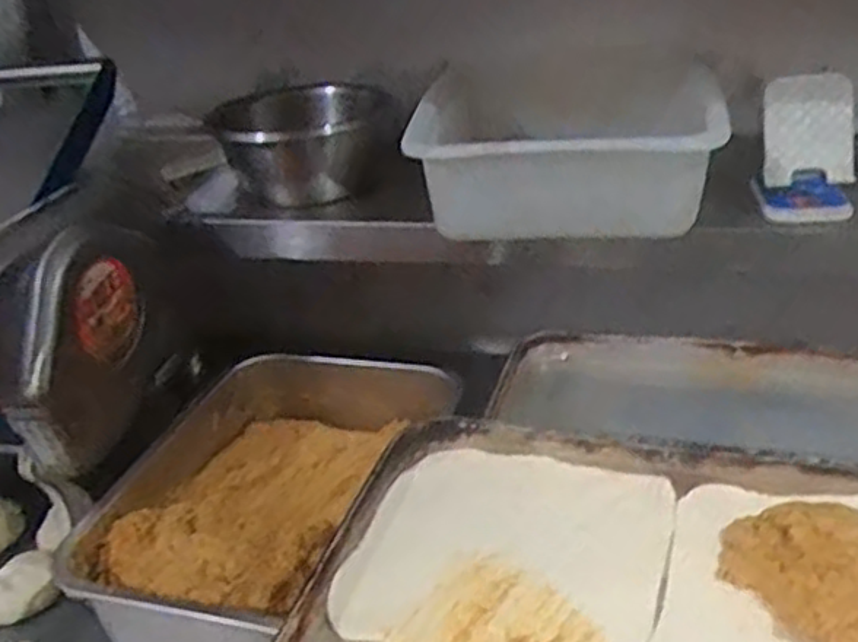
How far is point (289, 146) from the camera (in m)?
0.905
